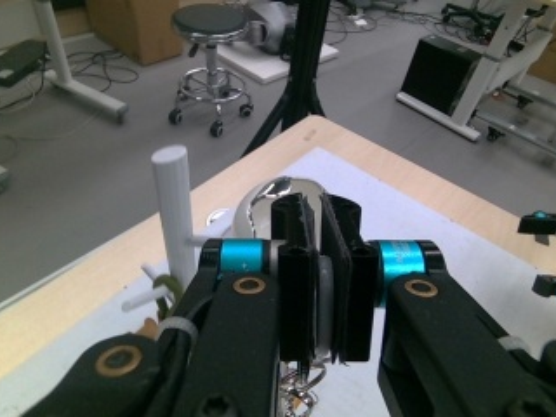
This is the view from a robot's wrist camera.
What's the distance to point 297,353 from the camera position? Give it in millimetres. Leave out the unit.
85
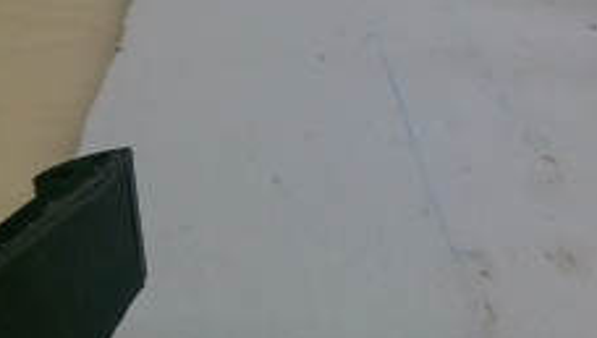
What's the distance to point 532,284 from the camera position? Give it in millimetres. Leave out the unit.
195
